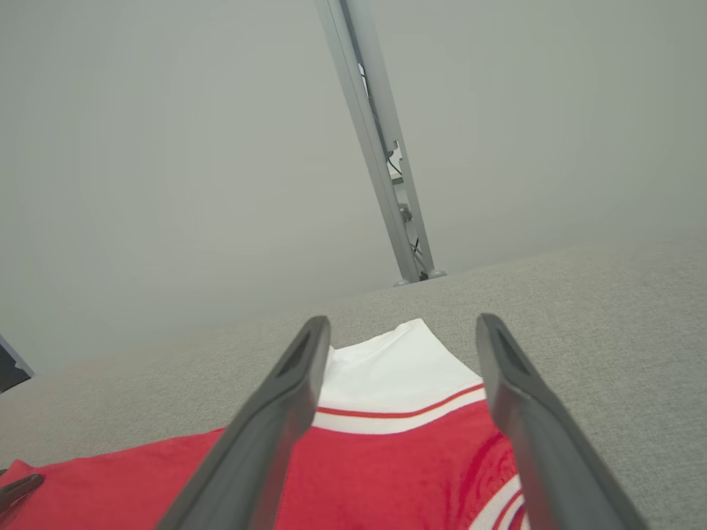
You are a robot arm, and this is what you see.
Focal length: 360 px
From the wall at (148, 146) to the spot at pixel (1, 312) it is 0.590m.
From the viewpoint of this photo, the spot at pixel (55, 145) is 0.720m away.
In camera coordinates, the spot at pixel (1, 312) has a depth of 0.910m.
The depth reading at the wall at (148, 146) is 0.702m.
